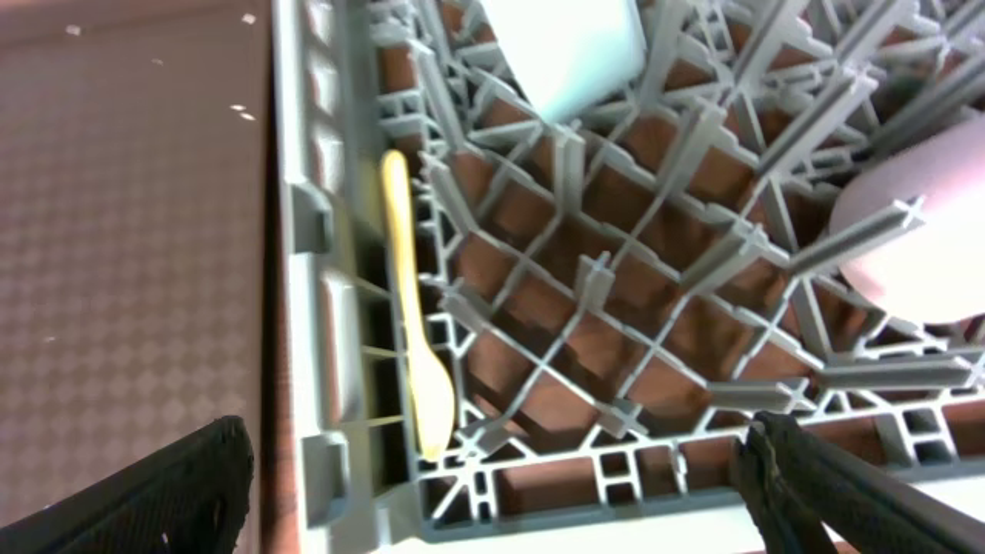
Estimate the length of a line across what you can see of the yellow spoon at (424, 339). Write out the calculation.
Actual span ≈ 15.6 cm
Edge pixels: (396, 151), (441, 453)
Apparent span = √((441 − 396)² + (453 − 151)²) = 305 px
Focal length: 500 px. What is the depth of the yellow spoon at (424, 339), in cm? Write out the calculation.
Depth = focal length × actual span / apparent span = 500 × 15.6 / 305 = 25.6 cm
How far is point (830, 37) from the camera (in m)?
0.266
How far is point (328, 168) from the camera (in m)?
0.218
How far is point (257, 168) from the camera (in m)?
0.311
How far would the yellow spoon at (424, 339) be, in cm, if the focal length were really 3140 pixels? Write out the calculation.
Depth = focal length × actual span / apparent span = 3140 × 15.6 / 305 = 160.6 cm
